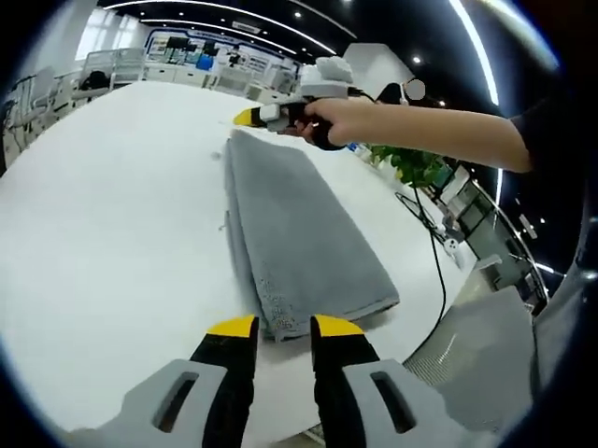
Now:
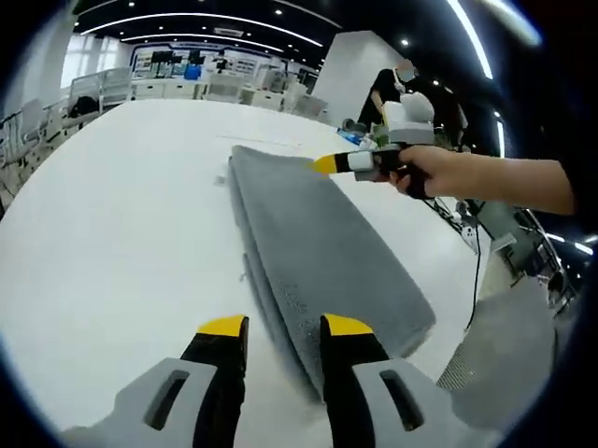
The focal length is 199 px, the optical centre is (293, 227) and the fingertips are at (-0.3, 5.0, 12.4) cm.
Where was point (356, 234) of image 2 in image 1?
[336, 226]
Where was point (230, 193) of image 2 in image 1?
[224, 170]
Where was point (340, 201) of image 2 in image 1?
[325, 194]
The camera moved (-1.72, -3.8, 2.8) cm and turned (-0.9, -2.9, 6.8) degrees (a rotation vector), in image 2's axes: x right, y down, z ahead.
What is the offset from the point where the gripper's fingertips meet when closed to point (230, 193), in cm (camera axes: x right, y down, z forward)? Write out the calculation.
Match in image 1: (224, 170)
Lens distortion: too large to triangulate
Depth by eye ~ 25.8 cm
Right of the camera ~ -8.6 cm
Down from the camera ~ -4.6 cm
From the fingertips = (right, down, depth) - fingertips = (-8.6, -4.6, 25.8) - (-0.3, 5.0, 12.4) = (-8.3, -9.6, 13.4) cm
Between the fingers? no
